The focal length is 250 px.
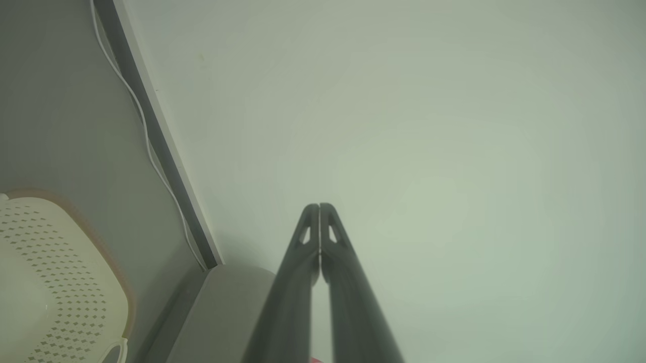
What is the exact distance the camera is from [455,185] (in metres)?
0.708

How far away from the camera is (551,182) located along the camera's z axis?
0.677 m

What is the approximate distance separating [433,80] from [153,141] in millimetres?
750

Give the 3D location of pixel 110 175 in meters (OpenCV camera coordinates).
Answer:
(-0.496, -0.036, 0.548)

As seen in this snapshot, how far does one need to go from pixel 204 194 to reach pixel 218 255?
27.0 centimetres

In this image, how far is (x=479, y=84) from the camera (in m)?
0.570

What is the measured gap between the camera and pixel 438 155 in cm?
66.4

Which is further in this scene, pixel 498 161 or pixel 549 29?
pixel 498 161

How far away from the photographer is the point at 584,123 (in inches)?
23.44

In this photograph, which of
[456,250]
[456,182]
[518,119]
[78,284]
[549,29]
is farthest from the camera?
[456,250]

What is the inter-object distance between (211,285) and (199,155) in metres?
0.381

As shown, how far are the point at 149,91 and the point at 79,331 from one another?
53.9 centimetres

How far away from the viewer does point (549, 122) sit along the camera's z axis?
60.3cm

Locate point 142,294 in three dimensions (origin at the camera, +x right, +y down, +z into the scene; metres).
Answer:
(-0.475, 0.269, 0.616)

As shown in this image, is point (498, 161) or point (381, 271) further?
point (381, 271)

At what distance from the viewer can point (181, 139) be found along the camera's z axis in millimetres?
680

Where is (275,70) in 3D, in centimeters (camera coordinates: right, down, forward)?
(-11.6, -28.4, 57.6)

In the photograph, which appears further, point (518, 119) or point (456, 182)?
point (456, 182)

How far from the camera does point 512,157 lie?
0.655 meters

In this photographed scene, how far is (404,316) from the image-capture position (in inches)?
40.74

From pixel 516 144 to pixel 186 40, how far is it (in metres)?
0.861

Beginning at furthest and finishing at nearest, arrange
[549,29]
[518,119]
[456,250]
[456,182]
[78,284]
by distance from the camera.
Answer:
[456,250] > [456,182] > [518,119] > [549,29] > [78,284]

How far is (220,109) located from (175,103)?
0.397 ft
